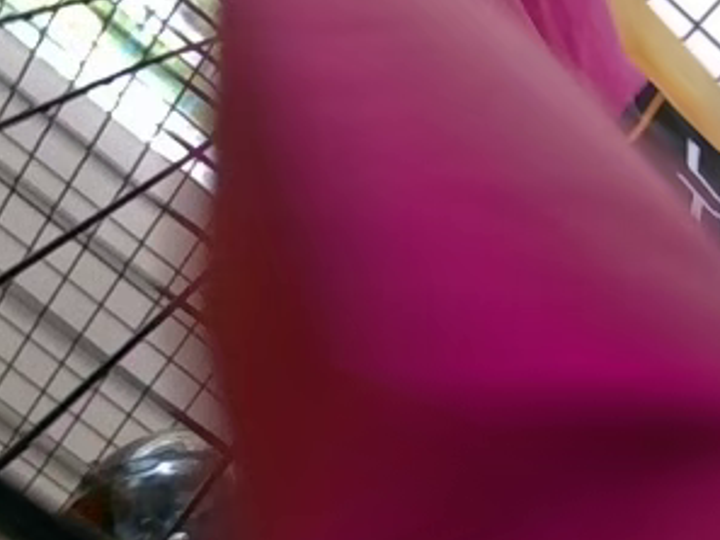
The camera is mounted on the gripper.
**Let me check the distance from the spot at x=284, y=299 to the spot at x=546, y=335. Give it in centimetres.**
roughly 2 cm

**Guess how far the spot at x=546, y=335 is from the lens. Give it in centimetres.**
Roughly 7 cm from the viewpoint.

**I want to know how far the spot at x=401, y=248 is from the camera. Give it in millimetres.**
That's 79 mm.

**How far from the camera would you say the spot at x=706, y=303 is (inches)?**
Maybe 3 in.

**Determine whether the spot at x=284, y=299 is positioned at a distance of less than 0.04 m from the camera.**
no

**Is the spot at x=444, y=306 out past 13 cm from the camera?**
no

